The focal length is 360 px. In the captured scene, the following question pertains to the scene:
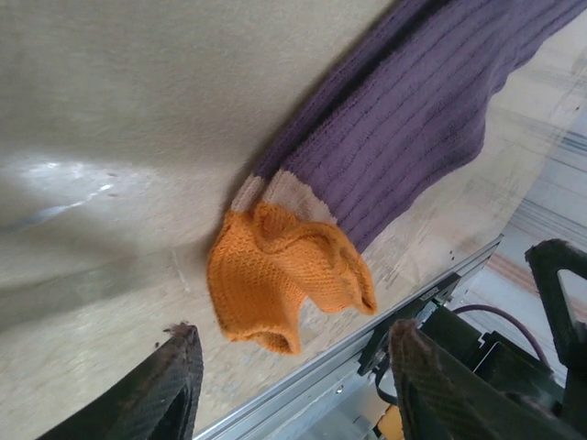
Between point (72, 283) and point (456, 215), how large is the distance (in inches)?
11.76

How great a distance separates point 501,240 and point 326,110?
62.1 centimetres

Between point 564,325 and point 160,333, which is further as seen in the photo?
point 564,325

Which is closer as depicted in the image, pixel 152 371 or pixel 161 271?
pixel 152 371

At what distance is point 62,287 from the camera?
3.38 inches

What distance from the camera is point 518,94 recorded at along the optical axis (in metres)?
0.250

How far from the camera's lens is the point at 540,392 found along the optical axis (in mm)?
306

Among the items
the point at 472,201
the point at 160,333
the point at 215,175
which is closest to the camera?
the point at 215,175

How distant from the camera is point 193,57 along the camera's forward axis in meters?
0.078

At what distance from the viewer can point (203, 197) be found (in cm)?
10.1

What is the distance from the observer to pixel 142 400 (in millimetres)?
62

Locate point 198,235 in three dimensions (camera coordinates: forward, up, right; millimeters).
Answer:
(108, -5, -28)

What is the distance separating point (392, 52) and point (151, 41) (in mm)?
77

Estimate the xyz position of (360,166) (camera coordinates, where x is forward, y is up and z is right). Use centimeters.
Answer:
(13.5, 1.9, 2.7)

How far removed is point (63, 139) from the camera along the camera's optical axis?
0.069 metres

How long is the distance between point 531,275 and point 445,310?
0.309 m

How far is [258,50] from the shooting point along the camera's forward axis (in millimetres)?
88

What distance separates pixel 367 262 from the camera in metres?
0.220

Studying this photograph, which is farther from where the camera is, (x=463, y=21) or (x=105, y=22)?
(x=463, y=21)

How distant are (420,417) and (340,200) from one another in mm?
79

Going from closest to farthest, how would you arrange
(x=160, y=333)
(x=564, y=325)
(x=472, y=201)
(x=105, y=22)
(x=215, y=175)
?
1. (x=105, y=22)
2. (x=215, y=175)
3. (x=160, y=333)
4. (x=564, y=325)
5. (x=472, y=201)

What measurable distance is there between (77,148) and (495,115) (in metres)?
0.254

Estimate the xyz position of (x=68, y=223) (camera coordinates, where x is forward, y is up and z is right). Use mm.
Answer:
(78, -1, -49)
